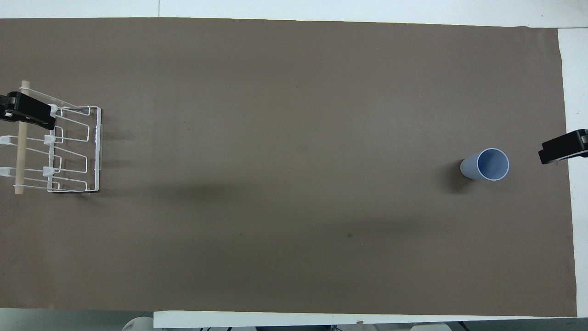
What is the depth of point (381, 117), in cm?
86.9
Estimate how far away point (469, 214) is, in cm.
84.4
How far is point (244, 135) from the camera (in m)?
0.858
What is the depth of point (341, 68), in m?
0.880
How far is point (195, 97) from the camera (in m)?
0.874
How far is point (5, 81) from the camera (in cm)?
87.8
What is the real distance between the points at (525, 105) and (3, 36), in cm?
148.4
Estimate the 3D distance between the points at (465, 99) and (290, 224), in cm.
59.9
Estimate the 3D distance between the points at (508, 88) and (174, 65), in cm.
94.1
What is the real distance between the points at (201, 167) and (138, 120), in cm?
21.5
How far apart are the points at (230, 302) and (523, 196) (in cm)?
83.4
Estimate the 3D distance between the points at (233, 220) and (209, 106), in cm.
32.3
